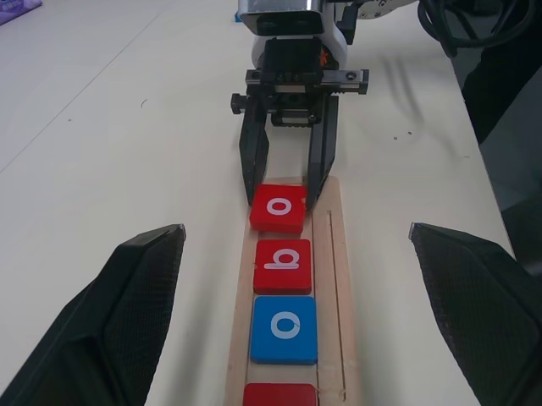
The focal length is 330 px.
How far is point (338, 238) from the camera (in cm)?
19.4
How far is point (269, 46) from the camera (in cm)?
20.2
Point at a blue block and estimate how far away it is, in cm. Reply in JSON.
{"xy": [283, 338], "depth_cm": 15.2}
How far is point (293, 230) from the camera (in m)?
0.19
